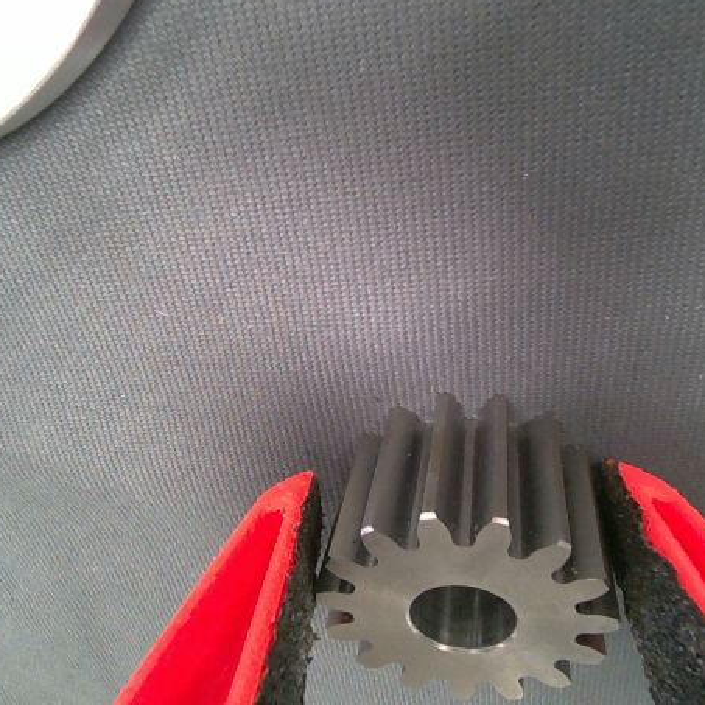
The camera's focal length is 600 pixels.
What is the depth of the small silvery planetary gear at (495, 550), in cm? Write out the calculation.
Actual size: about 3.7 cm
Edge pixels: (337, 514), (609, 576)
Apparent size = sqrt((609 - 337)^2 + (576 - 514)^2) = 279 px
Distance = focal length * actual size / apparent size = 600 * 3.7 / 279 = 8.0 cm
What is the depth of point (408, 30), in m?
0.067
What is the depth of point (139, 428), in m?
0.105
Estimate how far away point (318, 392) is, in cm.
9.6
